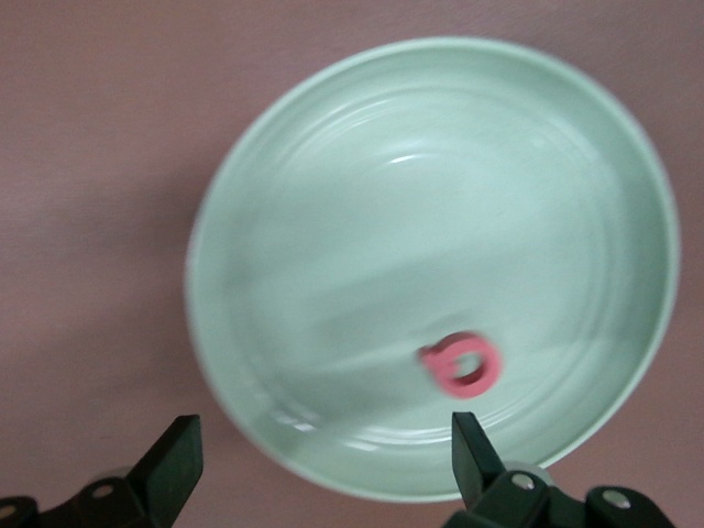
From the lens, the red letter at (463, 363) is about 20.4 cm away.
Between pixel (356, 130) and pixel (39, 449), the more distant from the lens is pixel (39, 449).
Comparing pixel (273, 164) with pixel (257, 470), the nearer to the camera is pixel (273, 164).
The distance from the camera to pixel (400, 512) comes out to 23.7 cm.
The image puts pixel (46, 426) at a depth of 21.2 cm.
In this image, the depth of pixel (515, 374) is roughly 20.7 cm.
